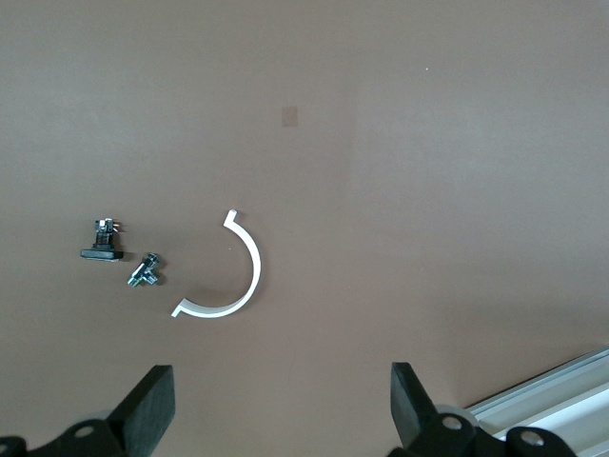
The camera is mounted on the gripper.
Of the pair the point at (166, 49) and the point at (38, 393), the one farther out is the point at (38, 393).
The point at (297, 174) is at a depth of 56.8 cm.
A straight line from the point at (166, 49) to the point at (155, 187) would be 20.5 cm long.
From the viewpoint of this photo, the point at (155, 187) is 57.3 cm away.
